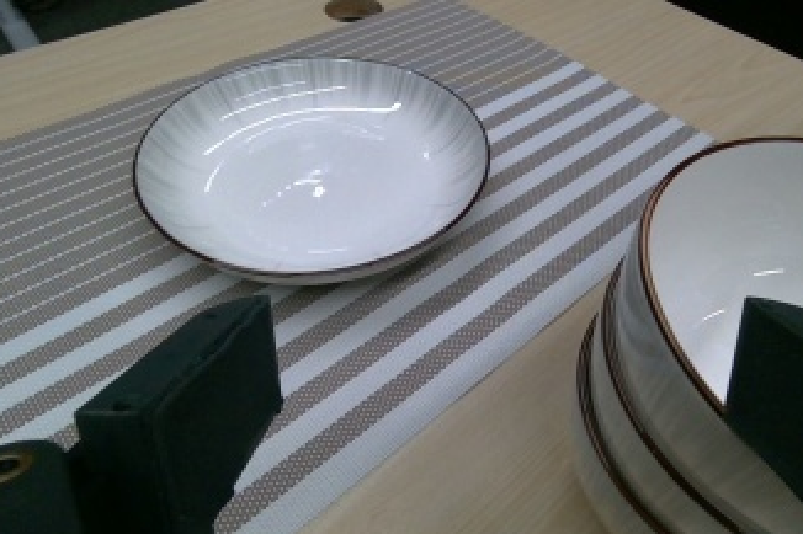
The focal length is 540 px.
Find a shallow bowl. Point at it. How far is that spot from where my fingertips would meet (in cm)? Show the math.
Where the fingertips would meet: at (500, 330), depth ≈ 11.4 cm
Shallow bowl: at (309, 158), depth ≈ 31.3 cm
Forward = object depth - fingertip depth = 31.3 - 11.4 = 19.9 cm
Right of the fingertips ≈ -9.5 cm
Down from the fingertips ≈ -8.8 cm
Distance = sqrt(forward^2 + right^2 + down^2) = sqrt(19.9^2 + (-9.5)^2 + (-8.8)^2) = 23.7 cm
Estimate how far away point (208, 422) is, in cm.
7.2
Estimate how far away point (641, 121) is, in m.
0.374
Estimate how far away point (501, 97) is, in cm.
38.1
